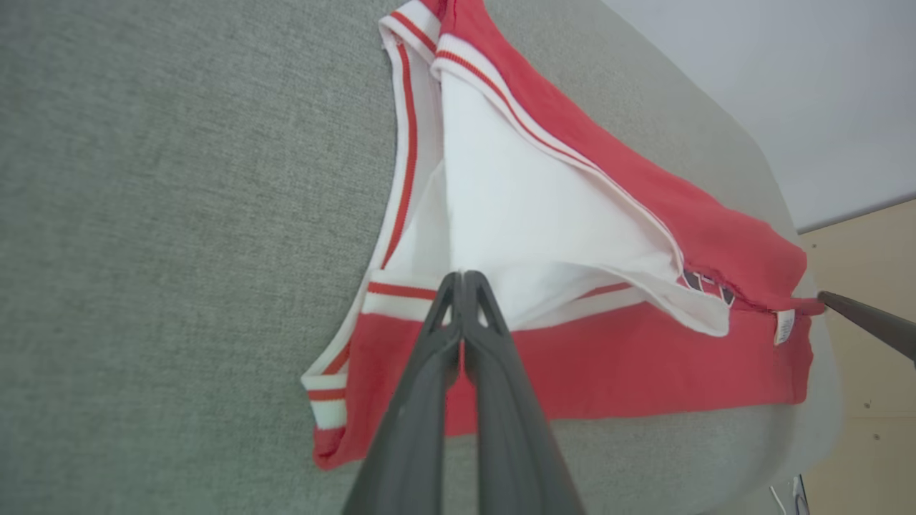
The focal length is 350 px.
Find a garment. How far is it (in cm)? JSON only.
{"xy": [685, 335], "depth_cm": 22.5}
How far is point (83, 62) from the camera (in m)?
0.095
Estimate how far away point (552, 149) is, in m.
0.182
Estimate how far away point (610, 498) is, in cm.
17.4
